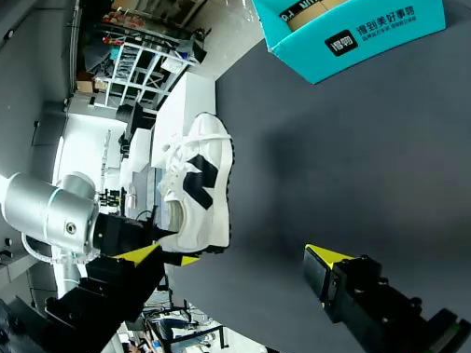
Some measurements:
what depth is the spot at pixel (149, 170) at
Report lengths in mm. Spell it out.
One thousand five hundred fifteen millimetres.
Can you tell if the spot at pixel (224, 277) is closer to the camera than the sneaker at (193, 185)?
No.
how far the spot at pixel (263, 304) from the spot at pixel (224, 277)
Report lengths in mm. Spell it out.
One hundred eighty millimetres.
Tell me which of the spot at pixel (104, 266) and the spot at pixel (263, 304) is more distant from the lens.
The spot at pixel (263, 304).
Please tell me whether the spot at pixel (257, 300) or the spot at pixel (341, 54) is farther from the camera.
The spot at pixel (257, 300).
